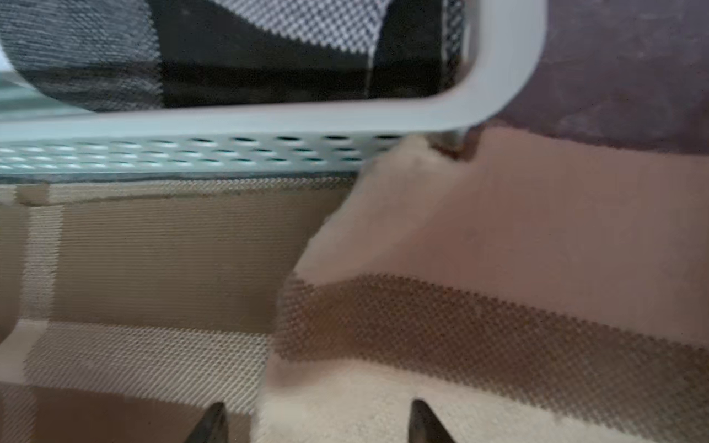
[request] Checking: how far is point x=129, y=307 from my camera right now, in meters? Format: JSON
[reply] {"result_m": 0.174}
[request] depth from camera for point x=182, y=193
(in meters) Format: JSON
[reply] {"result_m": 0.175}
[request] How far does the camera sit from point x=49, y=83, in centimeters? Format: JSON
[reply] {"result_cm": 13.8}
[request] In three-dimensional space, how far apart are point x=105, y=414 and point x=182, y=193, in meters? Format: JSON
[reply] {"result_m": 0.108}
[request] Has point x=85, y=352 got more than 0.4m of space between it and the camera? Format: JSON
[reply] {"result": false}
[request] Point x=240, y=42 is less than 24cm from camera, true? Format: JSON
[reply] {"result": true}
